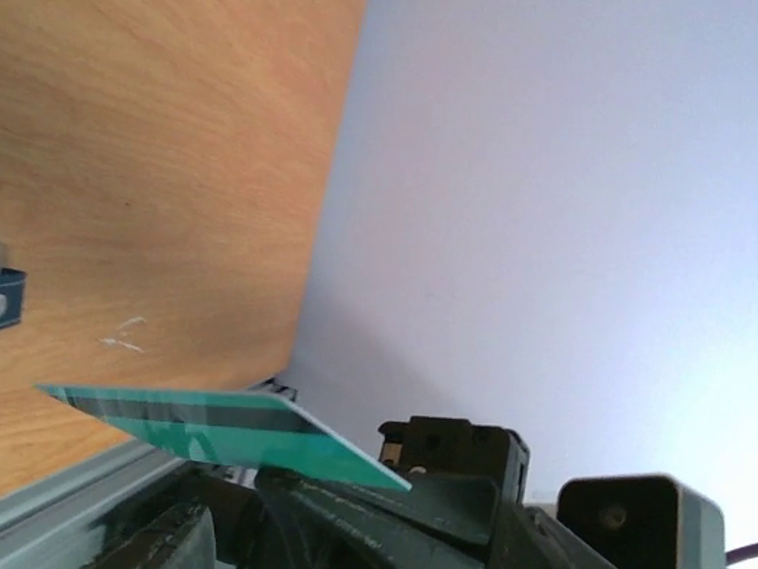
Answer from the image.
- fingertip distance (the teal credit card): 4 cm
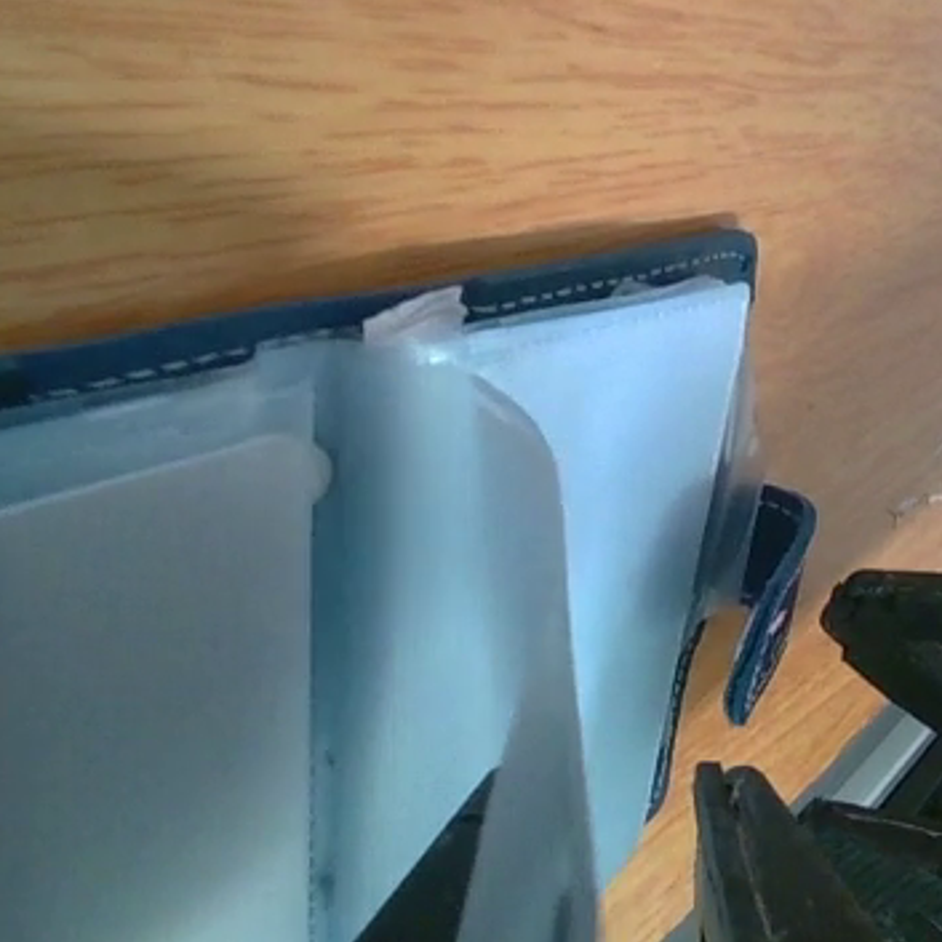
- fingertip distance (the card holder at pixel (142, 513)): 5 cm
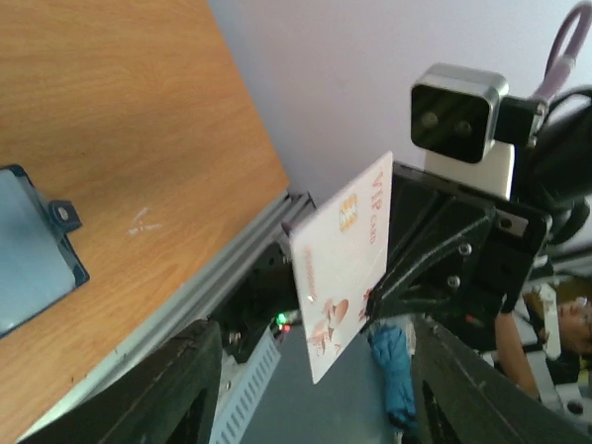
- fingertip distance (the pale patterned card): 4 cm
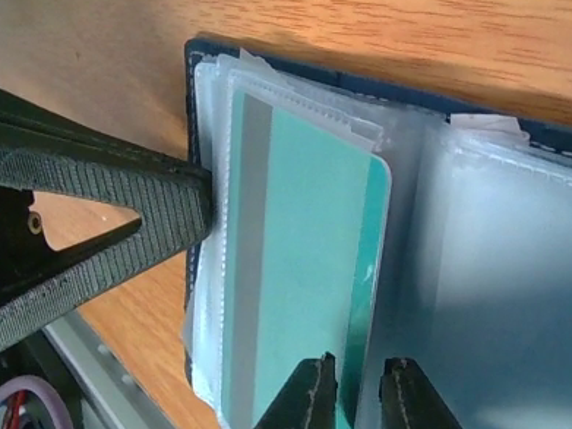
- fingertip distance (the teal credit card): 4 cm
